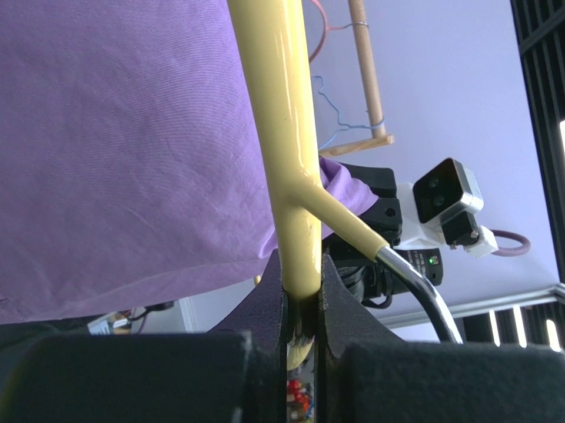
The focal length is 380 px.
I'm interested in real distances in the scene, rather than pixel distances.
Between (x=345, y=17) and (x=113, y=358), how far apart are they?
99.8cm

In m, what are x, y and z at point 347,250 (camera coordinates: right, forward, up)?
(0.045, 0.263, -0.027)

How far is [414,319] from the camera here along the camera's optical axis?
91.5cm

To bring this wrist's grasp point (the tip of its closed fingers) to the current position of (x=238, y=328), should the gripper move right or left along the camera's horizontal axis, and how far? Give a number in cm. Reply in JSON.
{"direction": "left", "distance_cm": 1.8}

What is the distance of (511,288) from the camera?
88.5 centimetres

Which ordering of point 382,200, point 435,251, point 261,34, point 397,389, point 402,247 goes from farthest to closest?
point 435,251, point 402,247, point 382,200, point 261,34, point 397,389

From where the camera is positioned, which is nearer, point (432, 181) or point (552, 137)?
point (432, 181)

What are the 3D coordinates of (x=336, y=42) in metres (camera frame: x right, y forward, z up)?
(0.131, 0.907, 0.406)

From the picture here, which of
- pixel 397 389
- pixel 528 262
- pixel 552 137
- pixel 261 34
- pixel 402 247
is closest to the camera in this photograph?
pixel 397 389

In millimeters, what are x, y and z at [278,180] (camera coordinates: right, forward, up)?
(-1, 84, 7)

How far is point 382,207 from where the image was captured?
252 millimetres

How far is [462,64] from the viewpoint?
2.848 ft

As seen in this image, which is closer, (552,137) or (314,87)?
(314,87)

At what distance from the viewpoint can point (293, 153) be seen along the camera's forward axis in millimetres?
81

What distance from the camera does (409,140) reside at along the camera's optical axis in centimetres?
90.0

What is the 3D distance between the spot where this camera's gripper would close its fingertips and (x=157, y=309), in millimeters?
719

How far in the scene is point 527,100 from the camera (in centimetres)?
85.2

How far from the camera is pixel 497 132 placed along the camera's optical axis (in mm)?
868

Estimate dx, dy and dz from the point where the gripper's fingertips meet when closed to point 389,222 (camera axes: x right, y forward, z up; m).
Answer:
(0.061, 0.097, 0.013)

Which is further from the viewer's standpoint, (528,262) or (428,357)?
(528,262)

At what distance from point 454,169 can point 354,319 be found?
0.211m

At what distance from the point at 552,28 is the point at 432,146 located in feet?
7.770

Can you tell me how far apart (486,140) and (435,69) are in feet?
0.681

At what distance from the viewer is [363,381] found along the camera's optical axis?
3.3 cm

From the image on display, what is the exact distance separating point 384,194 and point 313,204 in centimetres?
19.2

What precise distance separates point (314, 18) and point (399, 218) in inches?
31.58

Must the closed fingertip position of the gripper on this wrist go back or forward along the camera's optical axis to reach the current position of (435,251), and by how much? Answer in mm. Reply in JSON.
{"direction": "forward", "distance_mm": 166}
